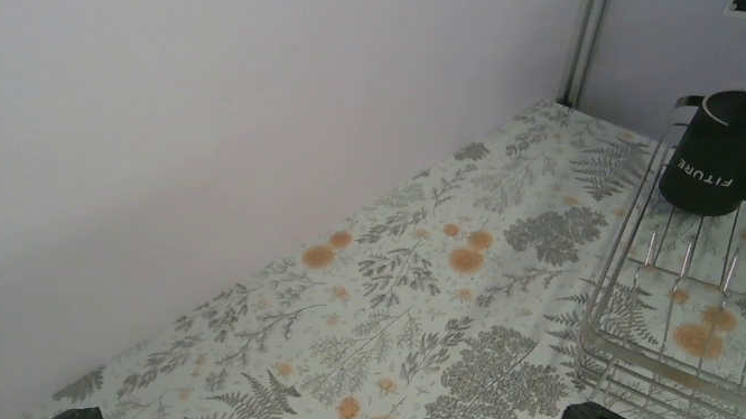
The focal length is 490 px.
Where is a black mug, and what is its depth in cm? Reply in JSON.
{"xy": [725, 152], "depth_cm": 49.2}
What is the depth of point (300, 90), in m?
0.503
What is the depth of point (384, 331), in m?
0.527
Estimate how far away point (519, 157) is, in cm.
70.7
